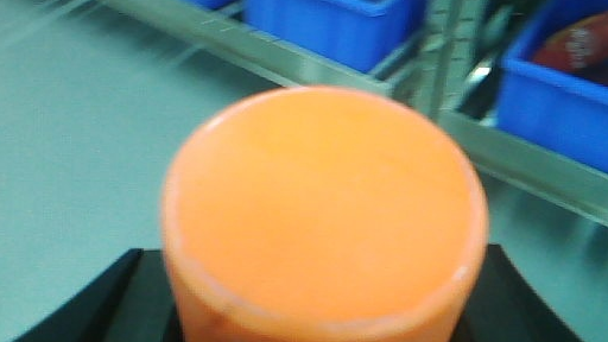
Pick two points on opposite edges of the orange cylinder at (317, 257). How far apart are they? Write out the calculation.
Actual size ≈ 4.6 cm
Opposite edges: (164, 257), (483, 257)
Size in the image = 483 − 164 = 319 px
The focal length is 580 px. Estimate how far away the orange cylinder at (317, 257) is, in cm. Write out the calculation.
Distance = focal length × actual size ÷ size in the image = 580 × 4.6 ÷ 319 = 8.4 cm
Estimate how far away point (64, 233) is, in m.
1.38
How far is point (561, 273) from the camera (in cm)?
128.6
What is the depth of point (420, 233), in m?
0.09
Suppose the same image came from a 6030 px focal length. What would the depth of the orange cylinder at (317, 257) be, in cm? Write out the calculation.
Distance = focal length × actual size ÷ size in the image = 6030 × 4.6 ÷ 319 = 87.0 cm
